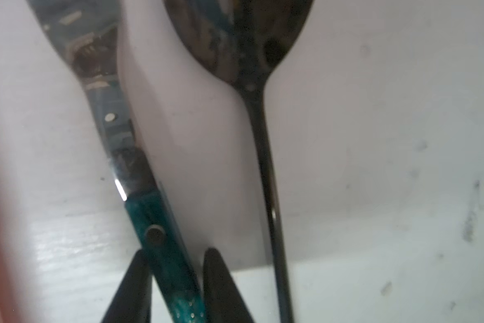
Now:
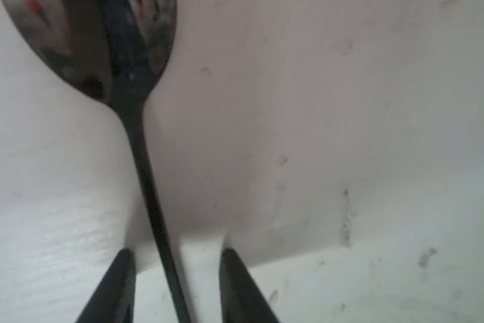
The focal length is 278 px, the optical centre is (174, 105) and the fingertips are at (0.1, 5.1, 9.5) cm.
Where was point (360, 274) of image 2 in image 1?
[476, 271]
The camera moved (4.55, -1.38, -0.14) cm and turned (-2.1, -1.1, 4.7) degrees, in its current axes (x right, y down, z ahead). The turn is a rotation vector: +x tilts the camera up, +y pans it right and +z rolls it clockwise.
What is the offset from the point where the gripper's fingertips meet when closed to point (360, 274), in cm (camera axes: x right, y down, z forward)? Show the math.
In image 1: (476, 271)
Lens distortion: small
Without the rotation = (476, 271) rotated by (2.1, 1.1, -4.7) degrees = (494, 236)
Disparity in x = 494 − 360 = 134 px
Pixels from centre = 494 − 174 = 320 px
Depth = (focal length × move right − pixels from centre × move ahead) ÷ disparity = (278 × 4.55 − 320 × (-0.14)) ÷ 134 = (1264.9 − (-44.8)) ÷ 134 = 1309.7 ÷ 134 = 9.8 cm
Right of the camera ≈ 6.6 cm
Down from the camera ≈ 5.6 cm
From the fingertips = (right, down, depth) − fingertips = (6.6, 5.6, 9.8) − (0.1, 5.1, 9.5) = (6.5, 0.5, 0.3) cm
Between the fingers? no
